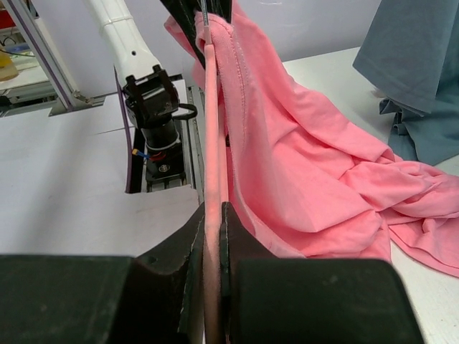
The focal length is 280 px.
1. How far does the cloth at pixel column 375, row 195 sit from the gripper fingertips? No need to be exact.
Roughly 26 centimetres
